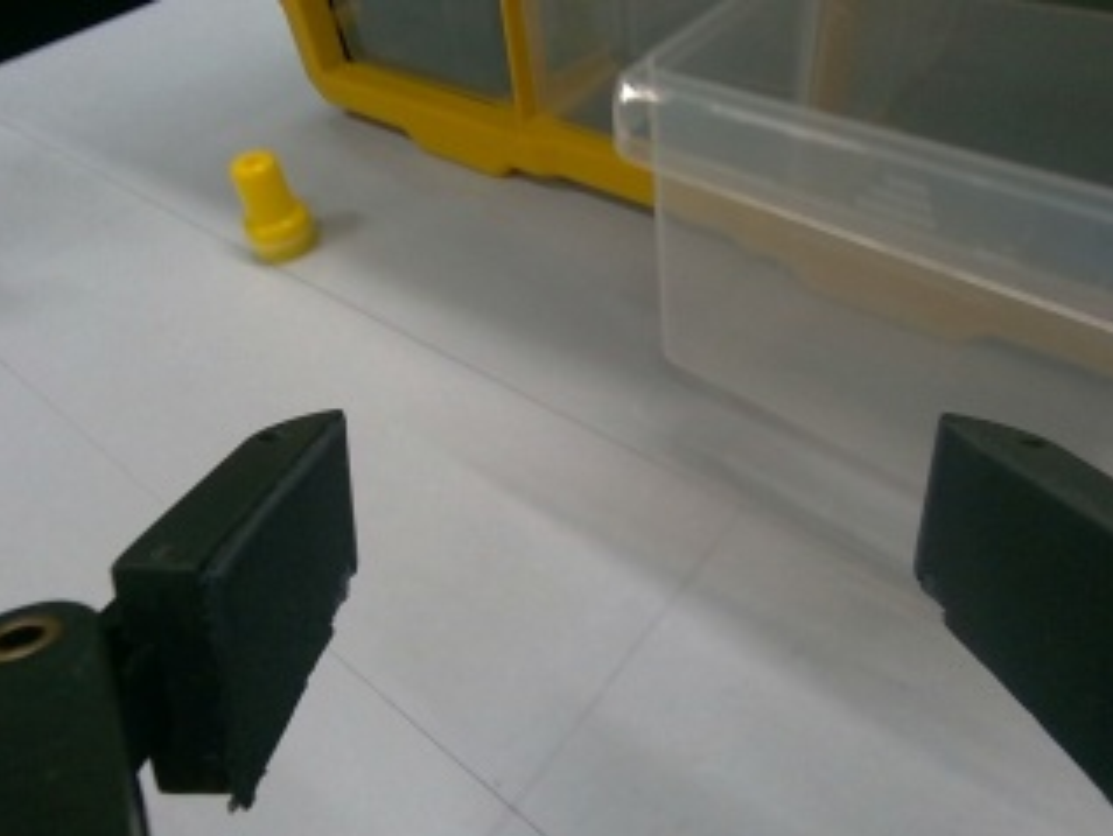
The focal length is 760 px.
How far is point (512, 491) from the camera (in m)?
0.214
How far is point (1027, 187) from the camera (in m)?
0.108
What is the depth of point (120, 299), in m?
0.295
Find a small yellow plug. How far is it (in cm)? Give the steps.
Location: (281, 225)
Endpoints: (255, 153), (289, 255)
Apparent size = sqrt((289 - 255)^2 + (255 - 153)^2) = 108 px
Actual size: about 3.9 cm
Depth = focal length * actual size / apparent size = 760 * 3.9 / 108 = 27.4 cm
